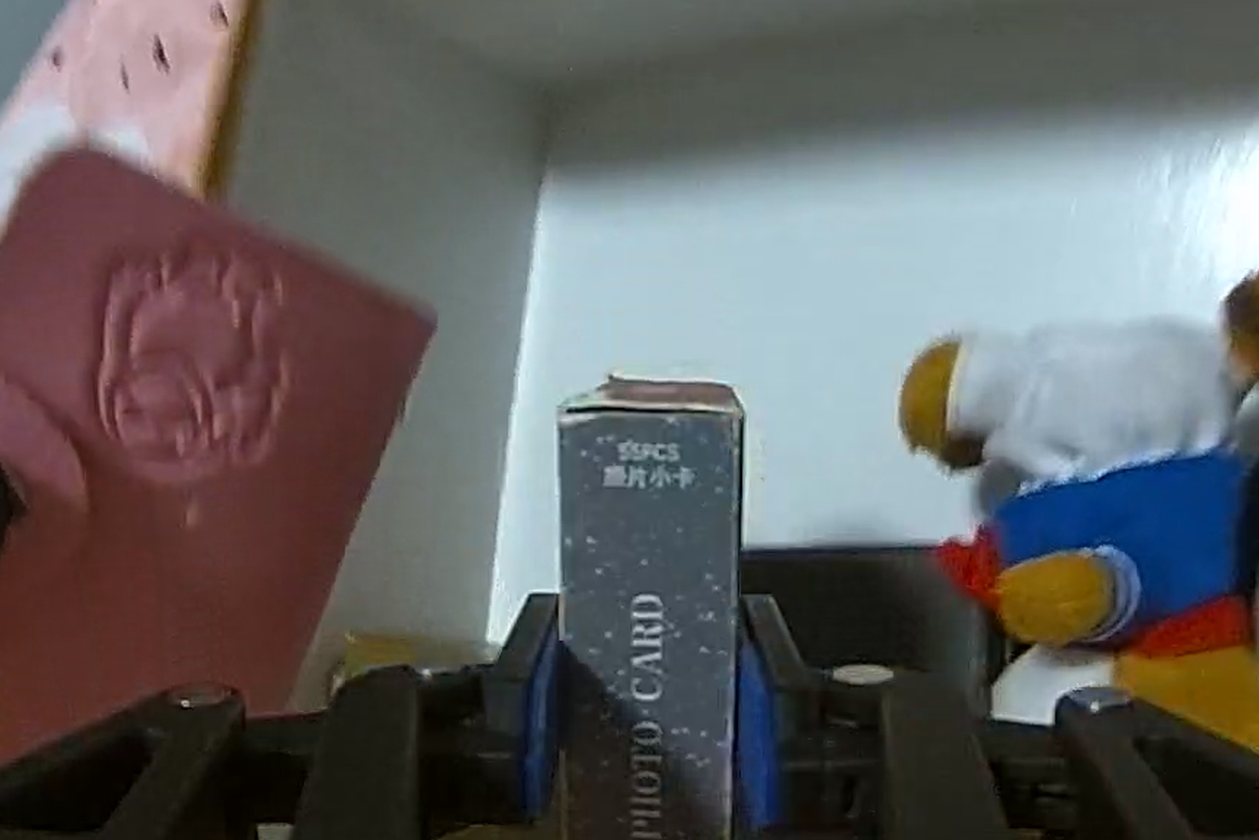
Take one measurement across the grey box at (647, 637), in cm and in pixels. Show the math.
Actual span ~ 1.9 cm
Opposite edges: (564, 637), (738, 637)
Apparent span = 738 - 564 = 174 px
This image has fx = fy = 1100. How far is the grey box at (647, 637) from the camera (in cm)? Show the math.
Distance = focal length * actual span / apparent span = 1100 * 1.9 / 174 = 12.0 cm
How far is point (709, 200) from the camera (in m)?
0.28
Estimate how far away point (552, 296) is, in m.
0.31
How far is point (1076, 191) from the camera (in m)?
0.22
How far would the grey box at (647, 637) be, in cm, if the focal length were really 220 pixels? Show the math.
Distance = focal length * actual span / apparent span = 220 * 1.9 / 174 = 2.4 cm
